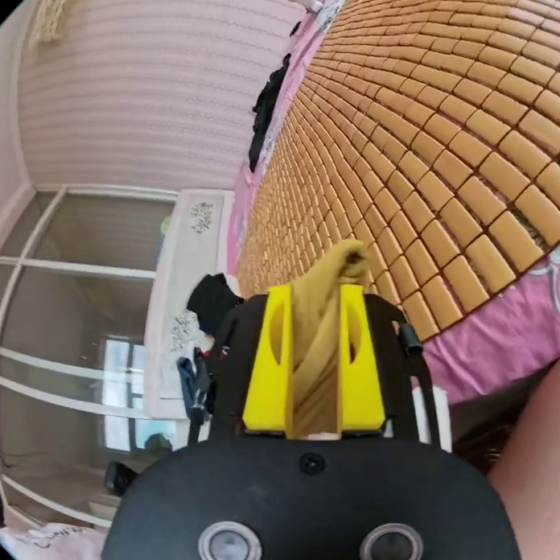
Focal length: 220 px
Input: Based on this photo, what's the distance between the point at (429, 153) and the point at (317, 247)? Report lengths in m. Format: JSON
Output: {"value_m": 0.22}
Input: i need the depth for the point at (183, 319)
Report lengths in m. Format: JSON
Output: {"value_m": 1.31}
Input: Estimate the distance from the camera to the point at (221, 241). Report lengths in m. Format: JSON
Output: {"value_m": 1.70}
